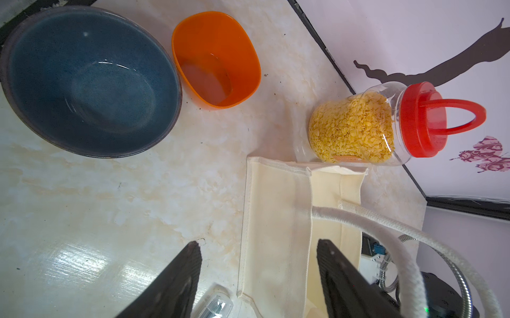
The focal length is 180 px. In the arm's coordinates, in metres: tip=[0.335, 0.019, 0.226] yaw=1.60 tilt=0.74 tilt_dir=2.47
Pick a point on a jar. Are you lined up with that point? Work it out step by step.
Jar: pixel (385, 126)
Spot straight below the gripper: (187, 197)
Error right in the image ≈ 0.274 m
Error up in the image ≈ 0.103 m
Image right, in the arm's axes = (cos(yaw), sin(yaw)) = (cos(1.60), sin(1.60)) = (-0.029, 1.000)
Image up, in the arm's axes = (-sin(yaw), cos(yaw)) = (-1.000, -0.029)
Move = error right * image right + error up * image up = 0.274 * (-0.029, 1.000) + 0.103 * (-1.000, -0.029) = (-0.111, 0.271) m
New position = tip + move = (0.335, 0.019) + (-0.111, 0.271) = (0.224, 0.290) m
Length of the move = sqrt((-0.111)^2 + 0.271^2) = 0.293 m
Lined up (within 0.02 m)? 0.293 >= 0.02, so no
